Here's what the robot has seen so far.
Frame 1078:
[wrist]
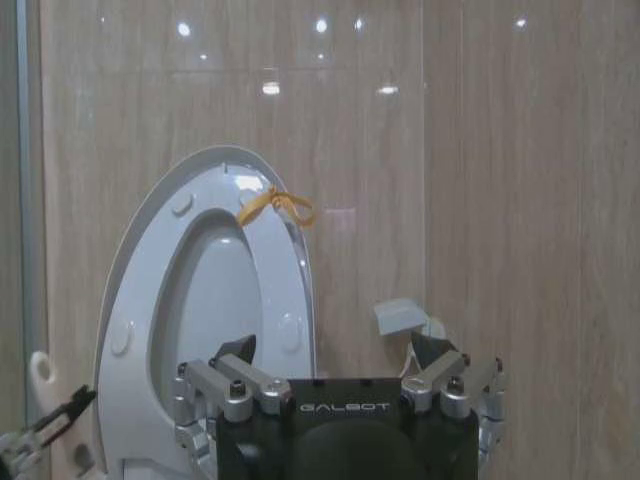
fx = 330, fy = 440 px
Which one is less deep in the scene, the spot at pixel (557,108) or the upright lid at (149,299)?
the spot at pixel (557,108)
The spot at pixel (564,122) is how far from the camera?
0.370 m
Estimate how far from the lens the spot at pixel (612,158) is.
0.309 m
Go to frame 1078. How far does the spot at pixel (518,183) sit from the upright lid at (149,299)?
0.620 m
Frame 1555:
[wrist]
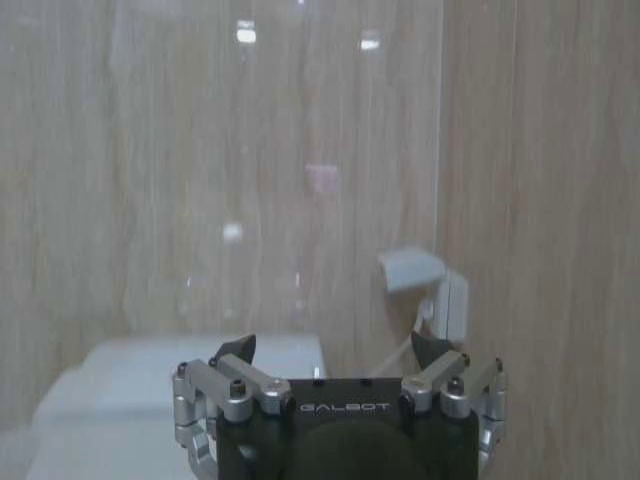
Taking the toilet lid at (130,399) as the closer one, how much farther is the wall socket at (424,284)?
0.210 m
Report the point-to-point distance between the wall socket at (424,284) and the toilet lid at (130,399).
0.480 m
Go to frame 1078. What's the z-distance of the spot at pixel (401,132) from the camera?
0.891 m
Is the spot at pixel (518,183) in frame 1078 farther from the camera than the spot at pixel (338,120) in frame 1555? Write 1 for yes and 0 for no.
0
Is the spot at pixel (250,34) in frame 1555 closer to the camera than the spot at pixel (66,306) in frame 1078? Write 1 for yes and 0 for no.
1
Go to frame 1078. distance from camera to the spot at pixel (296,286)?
0.577 m
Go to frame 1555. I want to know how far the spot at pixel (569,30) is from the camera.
0.376 m
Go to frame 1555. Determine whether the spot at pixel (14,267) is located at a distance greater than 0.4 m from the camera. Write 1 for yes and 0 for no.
1
